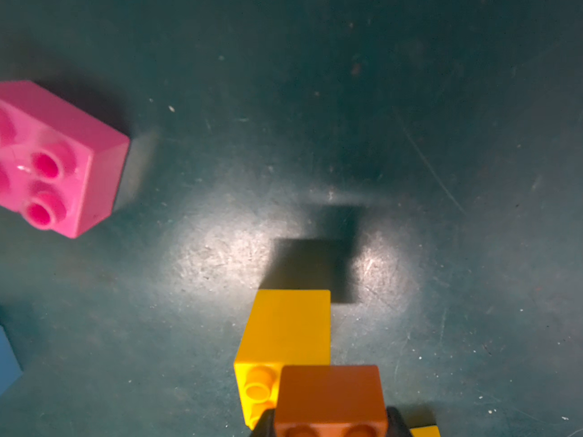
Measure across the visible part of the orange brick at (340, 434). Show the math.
Real size: about 3.0 cm
Edges: (276, 434), (385, 434)
Size in the image = 385 - 276 = 109 px
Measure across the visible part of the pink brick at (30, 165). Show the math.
Real size: about 3.6 cm
Edges: (11, 210), (61, 99)
Size in the image = sqrt((61 - 11)^2 + (210 - 99)^2) = 122 px
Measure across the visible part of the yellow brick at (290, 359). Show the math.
Real size: about 3.2 cm
Edges: (235, 359), (329, 359)
Size in the image = 329 - 235 = 94 px
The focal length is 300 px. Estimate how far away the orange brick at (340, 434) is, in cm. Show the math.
Depth = focal length * real size / size in the image = 300 * 3.0 / 109 = 8.3 cm
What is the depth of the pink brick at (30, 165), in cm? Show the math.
Depth = focal length * real size / size in the image = 300 * 3.6 / 122 = 8.9 cm
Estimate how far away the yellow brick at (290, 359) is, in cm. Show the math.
Depth = focal length * real size / size in the image = 300 * 3.2 / 94 = 10.2 cm
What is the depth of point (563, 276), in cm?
12.7
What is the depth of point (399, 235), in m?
0.119
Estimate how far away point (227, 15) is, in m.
0.088
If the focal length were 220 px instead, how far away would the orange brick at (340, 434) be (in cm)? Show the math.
Depth = focal length * real size / size in the image = 220 * 3.0 / 109 = 6.1 cm
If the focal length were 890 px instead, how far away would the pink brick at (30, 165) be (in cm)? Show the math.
Depth = focal length * real size / size in the image = 890 * 3.6 / 122 = 26.3 cm
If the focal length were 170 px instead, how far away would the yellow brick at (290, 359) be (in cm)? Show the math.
Depth = focal length * real size / size in the image = 170 * 3.2 / 94 = 5.8 cm
